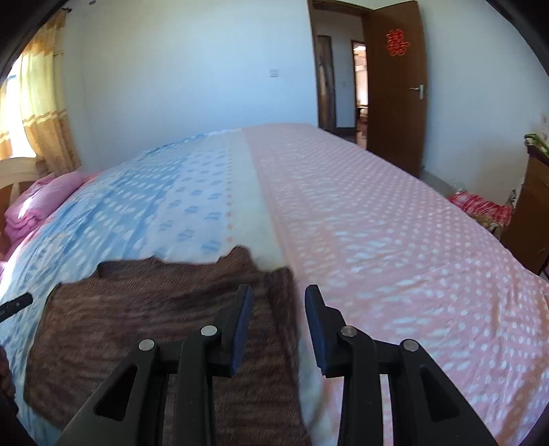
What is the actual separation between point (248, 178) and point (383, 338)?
426mm

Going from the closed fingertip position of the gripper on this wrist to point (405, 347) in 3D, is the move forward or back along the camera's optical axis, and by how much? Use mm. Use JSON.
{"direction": "back", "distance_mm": 69}

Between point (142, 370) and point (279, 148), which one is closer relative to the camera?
point (142, 370)

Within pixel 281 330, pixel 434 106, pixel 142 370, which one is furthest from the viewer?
pixel 434 106

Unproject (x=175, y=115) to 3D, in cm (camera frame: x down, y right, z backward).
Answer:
(-119.6, -99.2, -165.7)

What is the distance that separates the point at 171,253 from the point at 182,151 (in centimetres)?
75.5

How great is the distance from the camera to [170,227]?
0.341 meters

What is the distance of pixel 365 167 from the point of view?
1.586 ft

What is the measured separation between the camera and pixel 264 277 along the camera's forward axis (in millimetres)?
218

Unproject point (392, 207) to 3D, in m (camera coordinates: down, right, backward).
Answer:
(-0.052, 0.206, -0.332)

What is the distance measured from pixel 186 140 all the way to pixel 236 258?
1.178 m

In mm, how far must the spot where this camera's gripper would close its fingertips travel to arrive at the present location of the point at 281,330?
65

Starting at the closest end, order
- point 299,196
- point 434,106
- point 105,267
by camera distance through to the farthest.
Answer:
point 105,267
point 299,196
point 434,106

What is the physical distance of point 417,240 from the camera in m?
0.254

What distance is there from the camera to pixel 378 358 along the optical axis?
63 mm

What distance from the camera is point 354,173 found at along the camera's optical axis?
0.454 metres

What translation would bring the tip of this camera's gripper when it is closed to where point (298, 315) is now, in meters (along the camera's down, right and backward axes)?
(0.039, 0.020, -0.062)

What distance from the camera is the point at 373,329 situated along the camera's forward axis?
16.9cm

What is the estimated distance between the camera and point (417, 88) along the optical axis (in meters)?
1.287

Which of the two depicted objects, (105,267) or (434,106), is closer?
(105,267)

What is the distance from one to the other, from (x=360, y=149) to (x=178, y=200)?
582 millimetres

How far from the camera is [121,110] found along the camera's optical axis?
4.676ft

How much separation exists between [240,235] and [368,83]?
2.770m

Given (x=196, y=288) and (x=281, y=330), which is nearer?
(x=281, y=330)

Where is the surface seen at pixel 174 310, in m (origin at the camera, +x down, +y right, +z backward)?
(0.080, -0.110, -0.199)

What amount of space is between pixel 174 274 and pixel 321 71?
3947mm

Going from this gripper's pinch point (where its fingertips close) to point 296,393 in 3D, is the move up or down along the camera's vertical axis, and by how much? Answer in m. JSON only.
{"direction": "down", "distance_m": 0.084}
